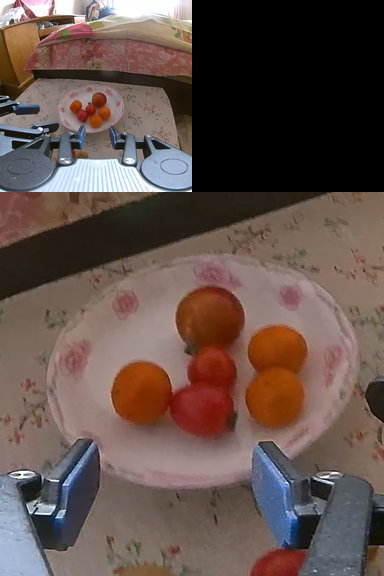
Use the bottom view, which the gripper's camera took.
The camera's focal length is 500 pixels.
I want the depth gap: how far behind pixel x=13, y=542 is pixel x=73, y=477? 0.038 meters
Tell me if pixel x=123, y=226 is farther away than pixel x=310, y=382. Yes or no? yes
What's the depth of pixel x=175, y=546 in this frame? 0.246 meters
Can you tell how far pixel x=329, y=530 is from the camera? 0.085 meters
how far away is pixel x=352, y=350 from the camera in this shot 0.270 meters
